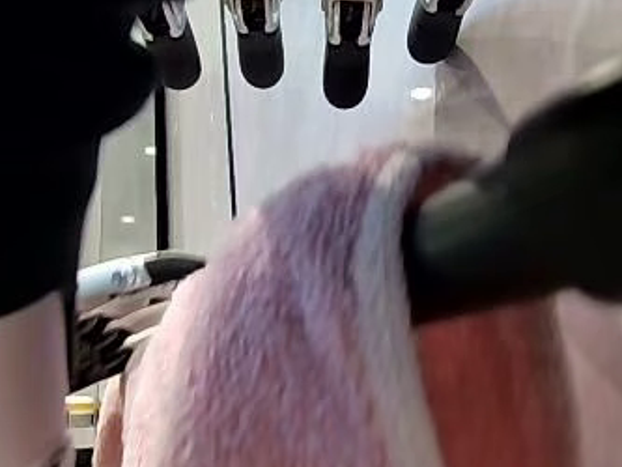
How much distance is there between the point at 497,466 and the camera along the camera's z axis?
0.270 feet

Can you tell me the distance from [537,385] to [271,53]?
0.129 m

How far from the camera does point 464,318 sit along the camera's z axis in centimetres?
7.9

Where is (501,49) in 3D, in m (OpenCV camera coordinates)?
(0.055, -0.054, 0.172)

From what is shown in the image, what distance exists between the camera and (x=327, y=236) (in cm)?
7.7

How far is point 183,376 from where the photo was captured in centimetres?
8.2

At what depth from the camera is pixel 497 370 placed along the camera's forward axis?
0.271ft

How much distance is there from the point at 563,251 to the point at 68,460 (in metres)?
0.070

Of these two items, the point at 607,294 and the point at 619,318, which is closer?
the point at 607,294

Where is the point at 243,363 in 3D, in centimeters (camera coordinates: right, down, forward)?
(-0.9, 1.7, 7.8)

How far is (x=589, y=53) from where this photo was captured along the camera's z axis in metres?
0.143

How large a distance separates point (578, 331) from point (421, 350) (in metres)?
0.077

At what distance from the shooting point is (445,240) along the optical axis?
0.230ft

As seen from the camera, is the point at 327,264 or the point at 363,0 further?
the point at 363,0

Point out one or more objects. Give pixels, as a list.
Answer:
- towel bar [607, 210]

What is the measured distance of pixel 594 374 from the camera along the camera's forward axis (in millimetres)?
137

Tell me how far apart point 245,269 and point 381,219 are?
0.021 metres
